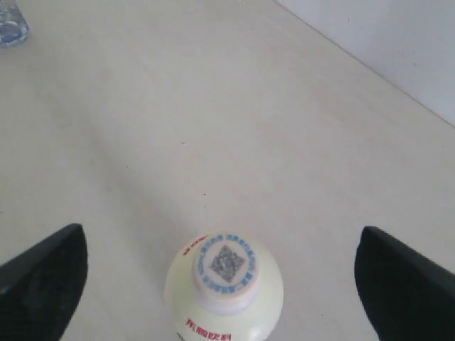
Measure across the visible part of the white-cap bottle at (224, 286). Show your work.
Real size: about 6.2 cm
Endpoints: (166, 286), (282, 286)
Apparent size = 282 - 166 = 116 px
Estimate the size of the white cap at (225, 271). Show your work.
Real size: about 3.4 cm
Endpoints: (225, 232), (225, 314)
Apparent size = 314 - 232 = 82 px
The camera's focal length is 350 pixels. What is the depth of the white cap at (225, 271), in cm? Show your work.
Distance from the camera = focal length * real size / apparent size = 350 * 3.4 / 82 = 14.5 cm
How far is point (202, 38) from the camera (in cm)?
54.9
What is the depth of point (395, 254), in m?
0.093
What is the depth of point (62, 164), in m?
0.423
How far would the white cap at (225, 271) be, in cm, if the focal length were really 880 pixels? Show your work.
Distance from the camera = focal length * real size / apparent size = 880 * 3.4 / 82 = 36.5 cm
